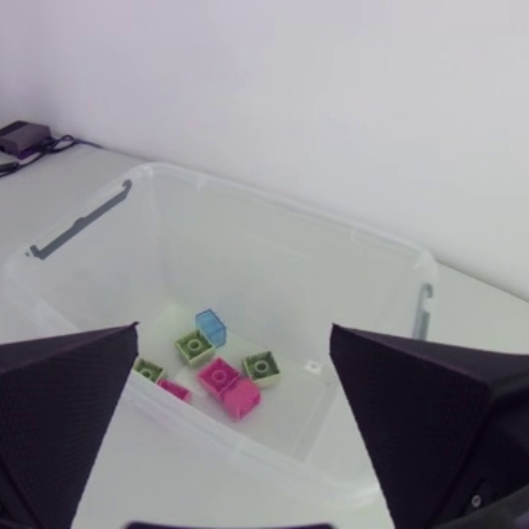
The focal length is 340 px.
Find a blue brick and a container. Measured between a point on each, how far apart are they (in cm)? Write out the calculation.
Blue brick: pixel (209, 322), depth ≈ 34.9 cm
Container: pixel (266, 221), depth ≈ 28.7 cm
Difference across the image ≈ 11.6 cm
Depth difference = 34.9 - 28.7 = 6.2 cm
Distance = √(difference across the image² + depth difference²) = √(11.6² + 6.2²) = 13.2 cm
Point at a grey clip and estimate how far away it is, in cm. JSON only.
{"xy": [81, 221], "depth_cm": 26.6}
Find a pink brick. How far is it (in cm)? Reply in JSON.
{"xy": [227, 384], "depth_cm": 30.9}
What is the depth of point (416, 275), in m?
0.22
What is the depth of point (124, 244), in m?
0.32
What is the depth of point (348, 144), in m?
0.47
